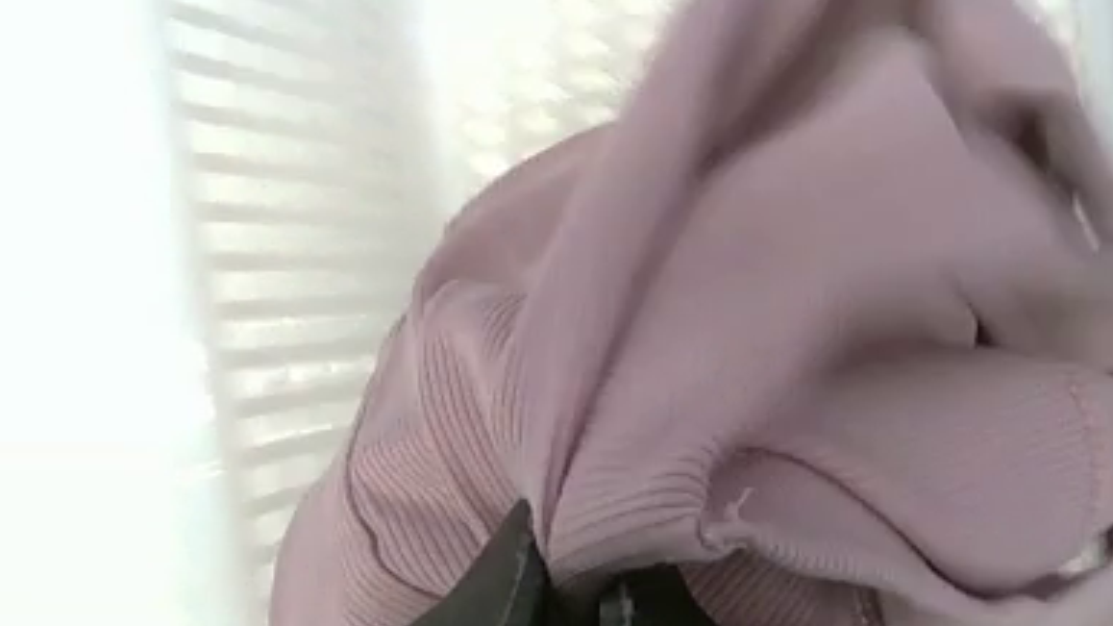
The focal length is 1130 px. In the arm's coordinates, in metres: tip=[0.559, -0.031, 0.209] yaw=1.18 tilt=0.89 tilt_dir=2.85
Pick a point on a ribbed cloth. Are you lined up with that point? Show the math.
Ribbed cloth: pixel (814, 338)
Going straight down, the gripper lands at: (692, 456)
Offset right in the picture ≈ 0.030 m
Offset up in the picture ≈ 0.024 m
Picture right, in the arm's axes = (cos(yaw), sin(yaw)) = (cos(1.18), sin(1.18)) = (0.381, 0.925)
Picture up, in the arm's axes = (-sin(yaw), cos(yaw)) = (-0.925, 0.381)
Move = offset right * picture right + offset up * picture up = 0.030 * (0.381, 0.925) + 0.024 * (-0.925, 0.381) = (-0.011, 0.037) m
Goal = tip + move = (0.559, -0.031) + (-0.011, 0.037) = (0.548, 0.006) m
Length of the move = sqrt((-0.011)^2 + 0.037^2) = 0.039 m
Lined up (within 0.02 m)? 0.039 >= 0.02, so no
